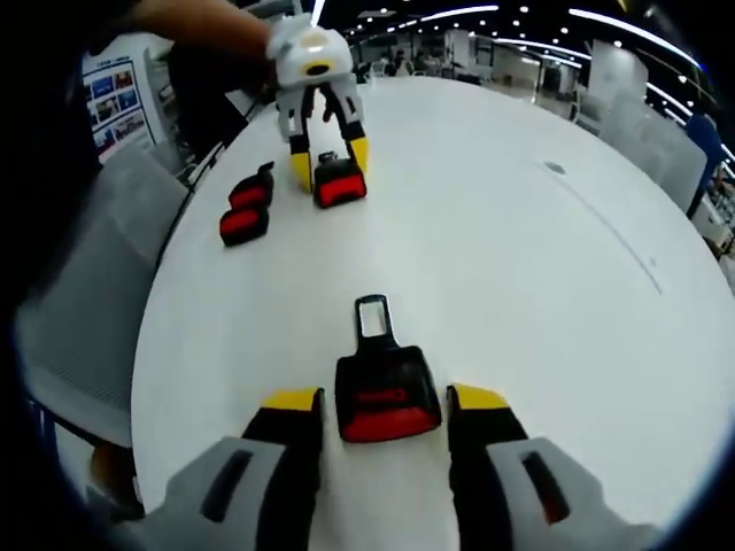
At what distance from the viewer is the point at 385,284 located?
172 mm

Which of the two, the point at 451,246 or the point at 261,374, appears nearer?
the point at 261,374

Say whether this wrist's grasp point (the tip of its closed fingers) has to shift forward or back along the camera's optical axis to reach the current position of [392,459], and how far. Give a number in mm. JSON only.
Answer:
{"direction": "back", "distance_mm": 24}

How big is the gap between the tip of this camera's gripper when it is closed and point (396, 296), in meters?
0.07

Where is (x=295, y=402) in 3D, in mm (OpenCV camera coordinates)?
(-33, 50, 86)

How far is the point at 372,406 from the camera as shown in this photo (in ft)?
0.31

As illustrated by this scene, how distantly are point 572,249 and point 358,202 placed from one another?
0.722 feet

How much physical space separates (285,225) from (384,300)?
0.468 feet

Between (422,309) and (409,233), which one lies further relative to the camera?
(409,233)

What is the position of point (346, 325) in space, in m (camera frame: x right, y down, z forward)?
(-0.019, 0.029, 0.155)

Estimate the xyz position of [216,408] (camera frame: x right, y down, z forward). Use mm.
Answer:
(-109, 87, 122)

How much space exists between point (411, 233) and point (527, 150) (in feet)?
1.04

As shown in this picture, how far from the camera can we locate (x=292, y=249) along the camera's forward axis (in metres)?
0.21

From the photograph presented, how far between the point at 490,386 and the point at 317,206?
0.23m

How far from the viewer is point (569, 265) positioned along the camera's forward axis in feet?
0.53

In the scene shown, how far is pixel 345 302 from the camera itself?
16.6 centimetres

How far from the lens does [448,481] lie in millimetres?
89

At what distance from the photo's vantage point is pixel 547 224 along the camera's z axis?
0.20 m

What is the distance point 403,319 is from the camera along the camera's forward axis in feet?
0.50

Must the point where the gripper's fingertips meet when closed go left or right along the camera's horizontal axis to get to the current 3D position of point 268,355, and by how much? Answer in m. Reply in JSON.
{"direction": "left", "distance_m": 0.076}

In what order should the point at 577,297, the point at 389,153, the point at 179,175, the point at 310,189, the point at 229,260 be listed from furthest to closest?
1. the point at 179,175
2. the point at 389,153
3. the point at 310,189
4. the point at 229,260
5. the point at 577,297

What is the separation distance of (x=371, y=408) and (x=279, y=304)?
111 millimetres

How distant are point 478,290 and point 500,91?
570.2cm

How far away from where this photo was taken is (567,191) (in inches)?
9.22

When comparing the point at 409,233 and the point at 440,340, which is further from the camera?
the point at 409,233

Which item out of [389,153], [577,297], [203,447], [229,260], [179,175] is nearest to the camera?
[203,447]

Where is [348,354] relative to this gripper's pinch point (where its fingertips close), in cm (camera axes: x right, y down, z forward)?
(-2.1, -1.7, 1.7)
